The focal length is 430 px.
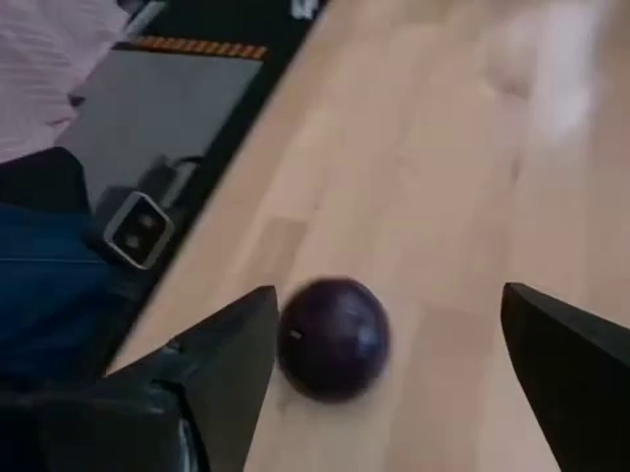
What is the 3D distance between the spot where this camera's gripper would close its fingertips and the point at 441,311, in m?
0.17

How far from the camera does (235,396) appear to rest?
0.257 ft

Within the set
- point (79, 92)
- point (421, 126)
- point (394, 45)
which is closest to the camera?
point (421, 126)

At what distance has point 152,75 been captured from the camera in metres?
0.47

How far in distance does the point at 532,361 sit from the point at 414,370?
16.7 centimetres

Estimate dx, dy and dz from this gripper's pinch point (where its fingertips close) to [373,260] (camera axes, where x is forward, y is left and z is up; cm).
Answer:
(18.4, -2.2, 0.2)

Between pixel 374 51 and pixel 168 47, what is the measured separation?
243 millimetres

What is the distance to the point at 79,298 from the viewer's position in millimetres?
320

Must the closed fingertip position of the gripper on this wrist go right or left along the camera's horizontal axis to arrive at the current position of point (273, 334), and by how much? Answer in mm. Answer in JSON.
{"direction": "left", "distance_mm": 28}

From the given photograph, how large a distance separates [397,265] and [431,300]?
34 millimetres

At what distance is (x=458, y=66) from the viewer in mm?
384

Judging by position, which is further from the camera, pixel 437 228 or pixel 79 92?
pixel 79 92

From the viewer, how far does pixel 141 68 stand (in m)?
0.49

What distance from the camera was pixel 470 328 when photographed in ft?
0.82

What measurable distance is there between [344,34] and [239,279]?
29.3 centimetres

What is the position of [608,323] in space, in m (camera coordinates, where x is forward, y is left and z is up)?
(0.074, -0.054, -0.016)

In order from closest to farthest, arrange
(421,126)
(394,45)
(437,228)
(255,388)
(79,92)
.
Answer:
1. (255,388)
2. (437,228)
3. (421,126)
4. (394,45)
5. (79,92)

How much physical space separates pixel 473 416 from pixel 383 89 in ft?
0.93

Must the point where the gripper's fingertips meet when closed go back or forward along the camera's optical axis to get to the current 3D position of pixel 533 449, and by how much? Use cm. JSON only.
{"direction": "forward", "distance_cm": 10.2}

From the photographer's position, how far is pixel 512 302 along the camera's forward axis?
9.6 cm

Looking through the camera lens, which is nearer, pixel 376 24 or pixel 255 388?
pixel 255 388

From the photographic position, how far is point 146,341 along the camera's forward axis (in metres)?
0.30

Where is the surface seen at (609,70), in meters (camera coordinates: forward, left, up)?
(0.342, -0.251, 0.141)

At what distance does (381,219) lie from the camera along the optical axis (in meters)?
0.31

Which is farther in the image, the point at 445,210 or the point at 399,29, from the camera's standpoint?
the point at 399,29

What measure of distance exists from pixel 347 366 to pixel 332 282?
4.4 cm

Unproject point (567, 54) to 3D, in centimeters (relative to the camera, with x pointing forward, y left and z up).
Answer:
(36.3, -22.6, 16.3)
